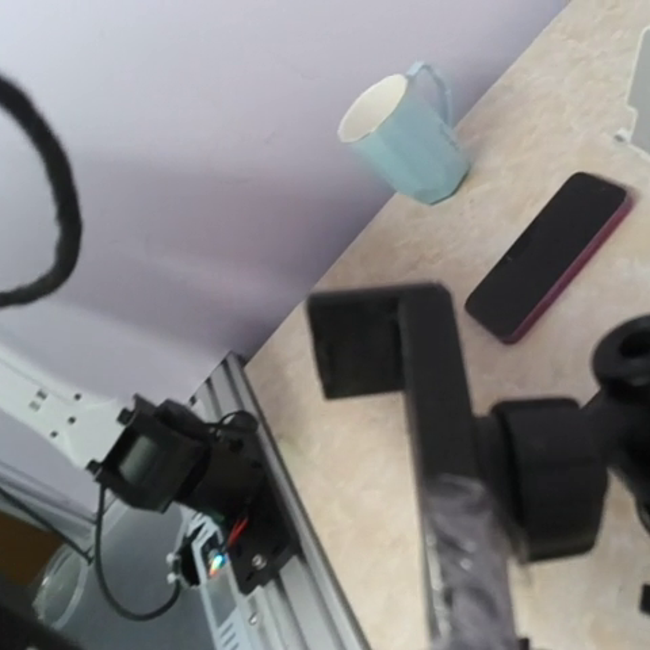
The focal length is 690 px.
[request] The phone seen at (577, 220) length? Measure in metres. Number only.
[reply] 0.146
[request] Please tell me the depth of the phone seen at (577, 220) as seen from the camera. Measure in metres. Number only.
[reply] 0.514
